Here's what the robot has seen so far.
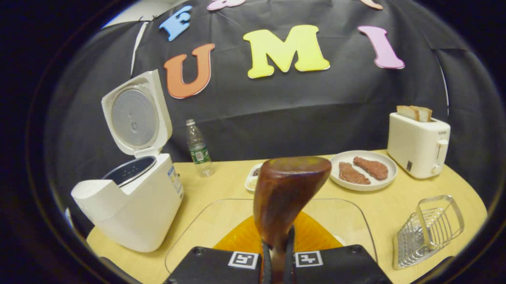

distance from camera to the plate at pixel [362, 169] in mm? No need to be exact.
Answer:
376 mm
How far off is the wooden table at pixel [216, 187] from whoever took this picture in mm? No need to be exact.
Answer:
460 mm
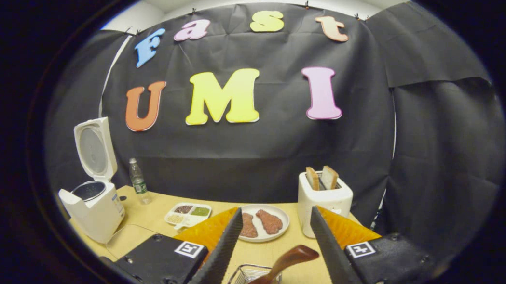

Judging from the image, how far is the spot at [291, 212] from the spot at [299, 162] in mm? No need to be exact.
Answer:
267 mm
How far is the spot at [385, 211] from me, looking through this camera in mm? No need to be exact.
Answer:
606 mm
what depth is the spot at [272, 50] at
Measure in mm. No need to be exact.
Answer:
683 mm
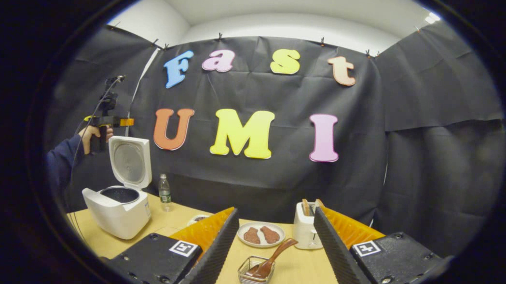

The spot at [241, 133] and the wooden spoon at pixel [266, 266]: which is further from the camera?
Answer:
The spot at [241, 133]
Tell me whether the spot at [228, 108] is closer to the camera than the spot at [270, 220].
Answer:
No
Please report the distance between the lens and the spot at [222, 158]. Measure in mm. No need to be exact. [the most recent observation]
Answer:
884 mm
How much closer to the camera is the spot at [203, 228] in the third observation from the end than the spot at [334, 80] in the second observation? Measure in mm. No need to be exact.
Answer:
352 mm
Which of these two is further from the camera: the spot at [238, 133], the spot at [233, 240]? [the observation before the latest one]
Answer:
The spot at [238, 133]
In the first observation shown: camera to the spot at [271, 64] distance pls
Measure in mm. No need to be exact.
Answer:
584 mm
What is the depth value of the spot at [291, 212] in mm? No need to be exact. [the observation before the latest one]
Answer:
498 mm
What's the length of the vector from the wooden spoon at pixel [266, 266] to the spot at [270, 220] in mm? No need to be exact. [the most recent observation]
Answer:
550 mm
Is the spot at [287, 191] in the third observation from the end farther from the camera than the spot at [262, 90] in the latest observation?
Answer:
No
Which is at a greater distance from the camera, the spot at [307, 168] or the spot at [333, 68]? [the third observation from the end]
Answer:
The spot at [333, 68]
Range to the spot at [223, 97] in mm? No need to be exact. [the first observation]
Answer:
648 mm
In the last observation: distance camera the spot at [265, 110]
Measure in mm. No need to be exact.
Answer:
912 mm
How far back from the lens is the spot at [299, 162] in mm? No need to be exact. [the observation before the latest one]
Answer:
671 mm
